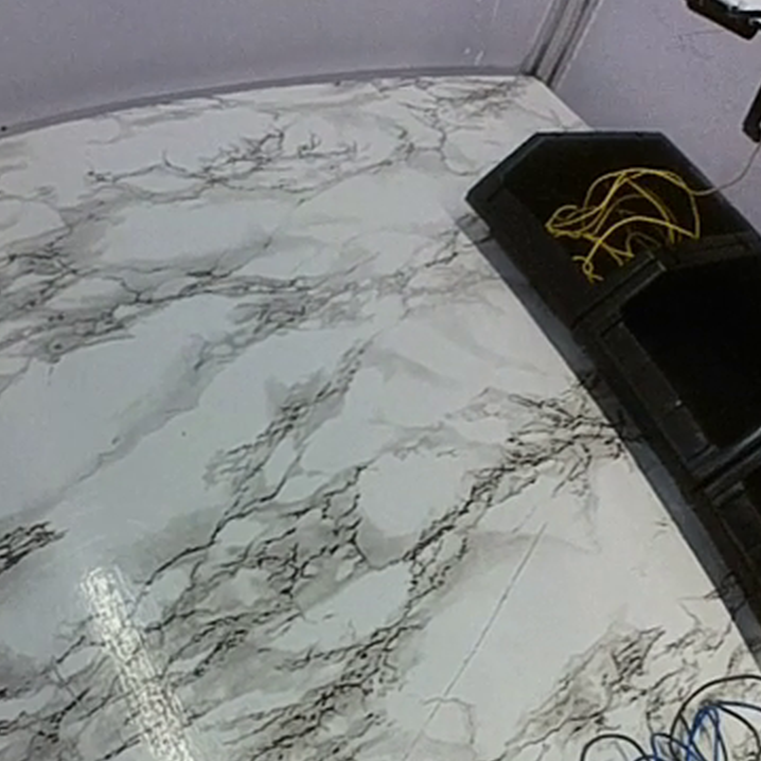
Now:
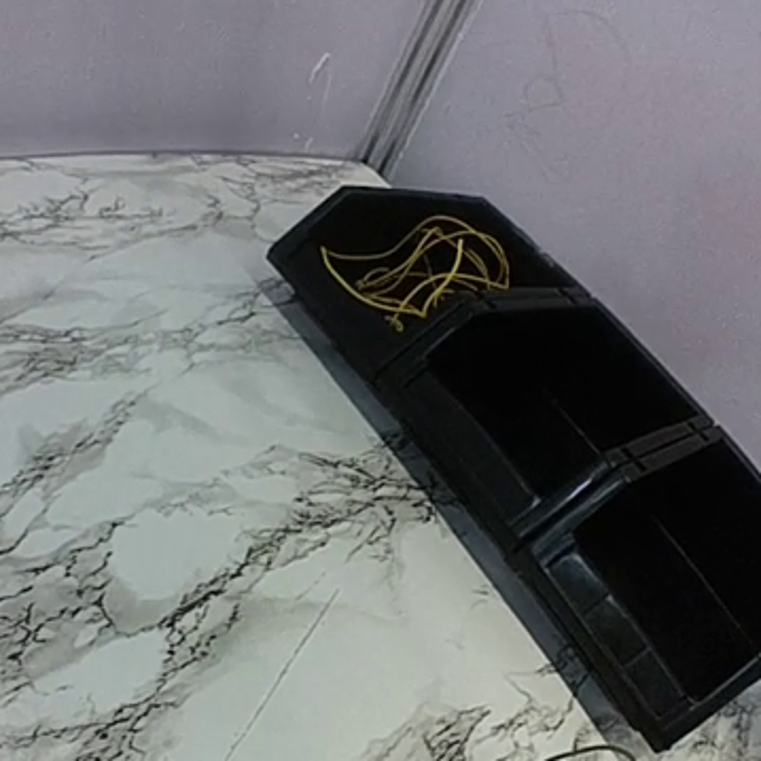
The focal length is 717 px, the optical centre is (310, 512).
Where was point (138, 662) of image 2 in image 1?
[389, 591]
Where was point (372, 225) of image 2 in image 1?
[563, 169]
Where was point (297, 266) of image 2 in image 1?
[495, 209]
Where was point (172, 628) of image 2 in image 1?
[414, 561]
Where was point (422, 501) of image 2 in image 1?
[613, 438]
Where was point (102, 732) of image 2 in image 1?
[362, 652]
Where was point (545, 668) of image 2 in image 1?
[711, 594]
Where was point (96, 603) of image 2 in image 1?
[350, 540]
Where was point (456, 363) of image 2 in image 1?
[644, 310]
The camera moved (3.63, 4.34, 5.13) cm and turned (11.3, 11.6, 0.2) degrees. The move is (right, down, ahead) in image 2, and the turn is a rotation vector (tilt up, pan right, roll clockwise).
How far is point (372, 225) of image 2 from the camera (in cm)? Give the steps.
Match in image 1: (563, 169)
Lens distortion: too large to triangulate
Estimated depth ≈ 44.4 cm
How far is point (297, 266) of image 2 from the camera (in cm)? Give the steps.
Match in image 1: (495, 209)
Lens distortion: too large to triangulate
Estimated depth ≈ 42.2 cm
